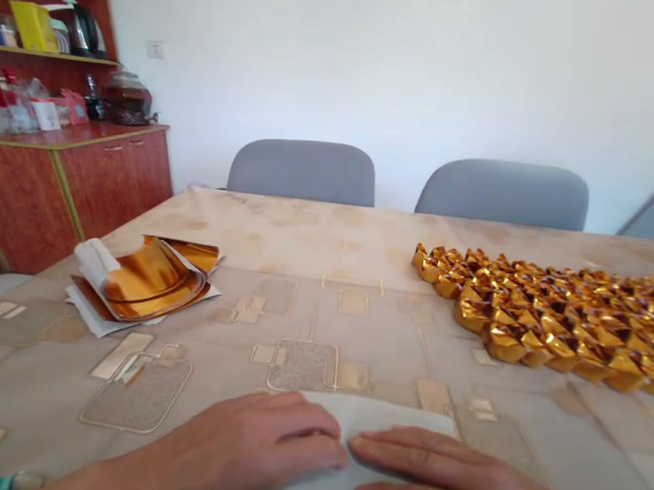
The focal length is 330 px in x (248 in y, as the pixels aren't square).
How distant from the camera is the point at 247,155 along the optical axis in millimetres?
842

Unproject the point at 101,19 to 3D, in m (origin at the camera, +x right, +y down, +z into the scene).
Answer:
(-0.974, -1.295, 1.282)

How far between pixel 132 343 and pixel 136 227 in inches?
13.86

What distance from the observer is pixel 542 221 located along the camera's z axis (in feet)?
2.83

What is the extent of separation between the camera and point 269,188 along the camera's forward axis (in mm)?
851

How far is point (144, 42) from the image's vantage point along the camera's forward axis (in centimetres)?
140.7

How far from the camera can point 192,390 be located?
0.30 meters

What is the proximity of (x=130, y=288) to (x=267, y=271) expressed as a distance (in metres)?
0.19

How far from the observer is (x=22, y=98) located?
43.63 inches

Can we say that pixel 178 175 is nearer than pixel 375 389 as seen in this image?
No

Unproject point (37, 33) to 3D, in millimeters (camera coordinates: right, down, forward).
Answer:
(-1009, -979, 1013)

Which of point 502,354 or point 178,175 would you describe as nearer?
point 502,354

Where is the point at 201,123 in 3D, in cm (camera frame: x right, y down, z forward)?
(-64.7, -82.5, 160.3)

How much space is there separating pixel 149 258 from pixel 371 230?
17.24 inches

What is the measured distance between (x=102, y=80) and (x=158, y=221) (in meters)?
1.47

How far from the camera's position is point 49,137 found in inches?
47.58

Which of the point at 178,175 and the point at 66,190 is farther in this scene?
the point at 178,175

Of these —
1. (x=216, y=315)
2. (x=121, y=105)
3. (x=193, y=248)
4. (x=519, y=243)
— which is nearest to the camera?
(x=216, y=315)

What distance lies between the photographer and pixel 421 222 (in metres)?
0.78

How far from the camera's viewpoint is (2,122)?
40.86 inches

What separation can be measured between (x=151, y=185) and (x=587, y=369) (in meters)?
1.82

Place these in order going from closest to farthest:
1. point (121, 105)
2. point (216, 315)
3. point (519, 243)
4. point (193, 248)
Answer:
point (216, 315)
point (193, 248)
point (519, 243)
point (121, 105)

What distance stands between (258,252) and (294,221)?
0.573 feet
